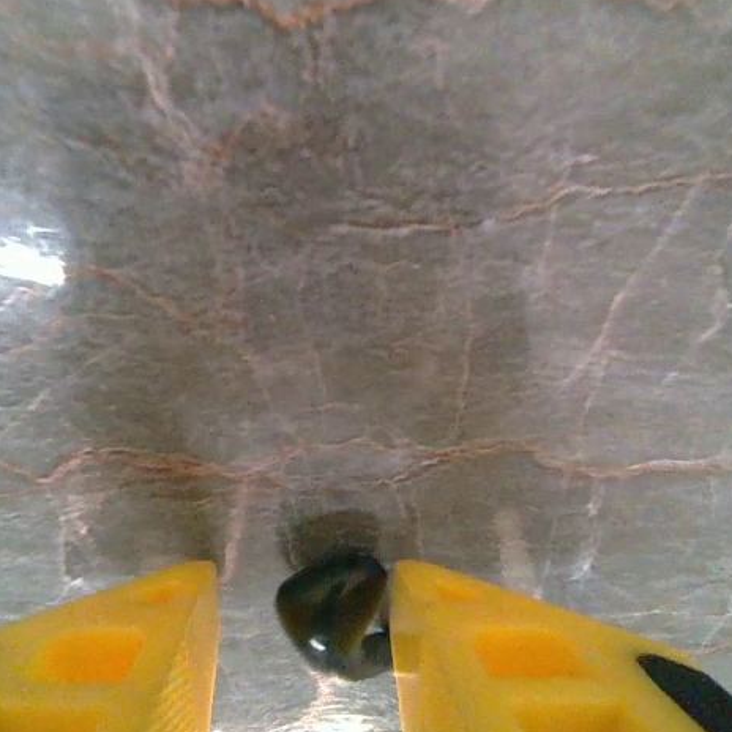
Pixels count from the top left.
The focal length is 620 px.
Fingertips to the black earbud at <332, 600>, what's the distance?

Approximately 0.006 m

